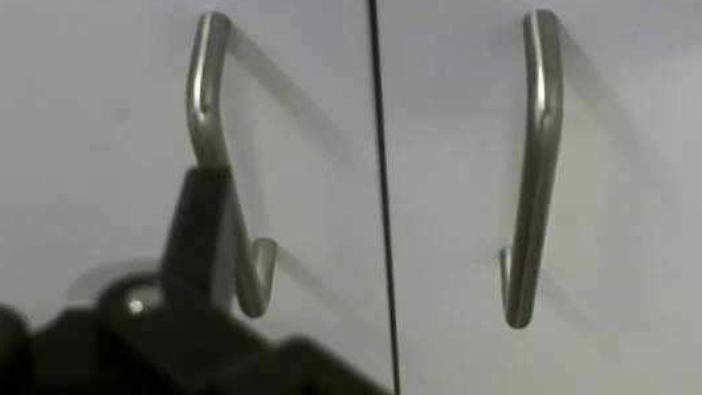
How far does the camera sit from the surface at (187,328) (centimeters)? Depth: 11.1 cm.
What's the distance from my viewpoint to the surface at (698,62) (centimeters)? The surface at (698,62) sits about 23.8 cm away.
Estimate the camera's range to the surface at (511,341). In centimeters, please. Maybe 35.3 cm.
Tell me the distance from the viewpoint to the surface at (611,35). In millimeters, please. Looks like 233 mm.
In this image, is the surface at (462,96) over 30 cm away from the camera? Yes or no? No.
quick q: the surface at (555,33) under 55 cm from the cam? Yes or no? Yes.
